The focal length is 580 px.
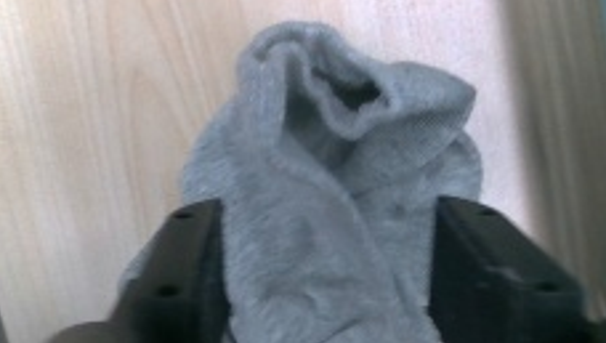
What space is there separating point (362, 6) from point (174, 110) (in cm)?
6.8

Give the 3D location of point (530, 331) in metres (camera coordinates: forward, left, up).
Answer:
(0.071, -0.028, -0.020)

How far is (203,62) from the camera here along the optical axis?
0.187 metres

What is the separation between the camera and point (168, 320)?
0.072m

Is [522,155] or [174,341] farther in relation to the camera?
[522,155]

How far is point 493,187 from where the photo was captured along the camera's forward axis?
0.188 m

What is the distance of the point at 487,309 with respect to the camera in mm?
79

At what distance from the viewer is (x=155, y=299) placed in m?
0.073

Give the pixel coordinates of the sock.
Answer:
(333, 237)

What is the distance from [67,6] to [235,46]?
56mm

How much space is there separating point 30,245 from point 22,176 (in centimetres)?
2.4

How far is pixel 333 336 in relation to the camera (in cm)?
16.9

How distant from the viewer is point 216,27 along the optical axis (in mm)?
186

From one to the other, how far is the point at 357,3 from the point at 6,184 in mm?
130

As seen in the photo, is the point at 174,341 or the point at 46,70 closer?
the point at 174,341

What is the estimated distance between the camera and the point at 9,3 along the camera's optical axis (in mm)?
187

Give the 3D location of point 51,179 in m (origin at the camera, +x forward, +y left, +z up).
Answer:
(0.191, 0.085, -0.003)
